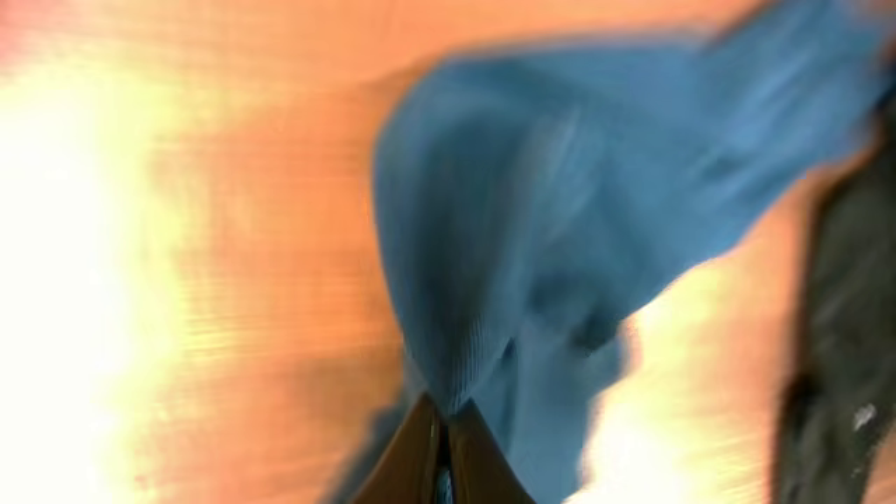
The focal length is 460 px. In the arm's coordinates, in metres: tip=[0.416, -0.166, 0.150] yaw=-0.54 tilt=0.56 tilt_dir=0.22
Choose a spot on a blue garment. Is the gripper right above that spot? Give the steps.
Blue garment: at (590, 158)
Where the gripper would land: (320, 290)
Error right in the picture ≈ 0.179 m
Error up in the picture ≈ 0.082 m
Picture right, in the arm's axes = (cos(yaw), sin(yaw)) = (cos(-0.54), sin(-0.54)) = (0.858, -0.514)
Picture up, in the arm's axes = (-sin(yaw), cos(yaw)) = (0.514, 0.858)
Move = error right · picture right + error up · picture up = 0.179 · (0.858, -0.514) + 0.082 · (0.514, 0.858) = (0.196, -0.022) m
Goal = tip + move = (0.416, -0.166) + (0.196, -0.022) = (0.612, -0.188) m
Distance to move = √(0.196² + (-0.022)²) = 0.197 m
Lined up (within 0.02 m)? 0.197 ≥ 0.02, so no
